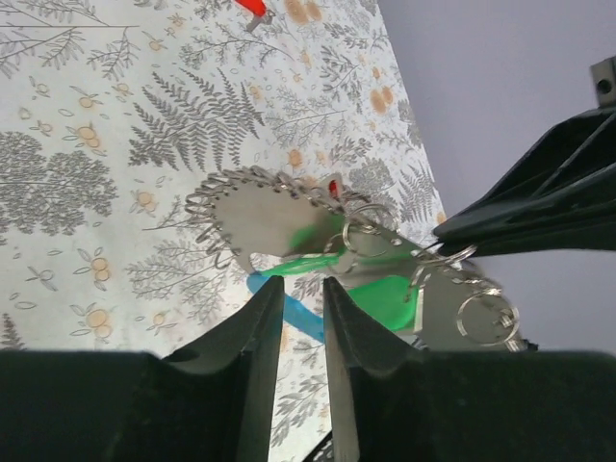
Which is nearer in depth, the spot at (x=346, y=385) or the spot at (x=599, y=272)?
spot at (x=346, y=385)
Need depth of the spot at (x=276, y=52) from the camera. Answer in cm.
43.6
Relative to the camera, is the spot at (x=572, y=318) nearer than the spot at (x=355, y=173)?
No.
